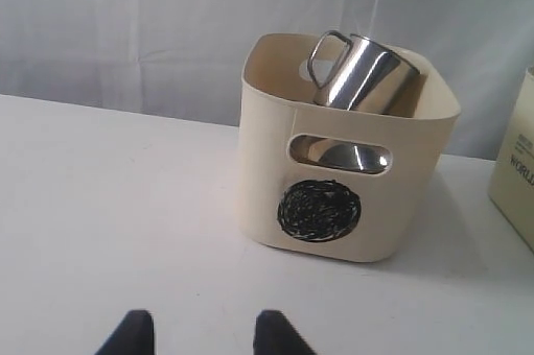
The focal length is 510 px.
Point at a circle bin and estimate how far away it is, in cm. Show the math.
Pixel: (300, 206)
Edge pixels: (239, 135), (436, 162)
Apparent size = sqrt((436 - 239)^2 + (162 - 135)^2) = 199 px
True size ≈ 15.7 cm
Depth = focal length * true size / apparent size = 510 * 15.7 / 199 = 40.2 cm
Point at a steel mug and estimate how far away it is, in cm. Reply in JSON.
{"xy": [365, 80], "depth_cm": 52.1}
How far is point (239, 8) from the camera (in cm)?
69.6
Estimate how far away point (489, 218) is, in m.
0.56
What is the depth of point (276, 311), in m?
0.40
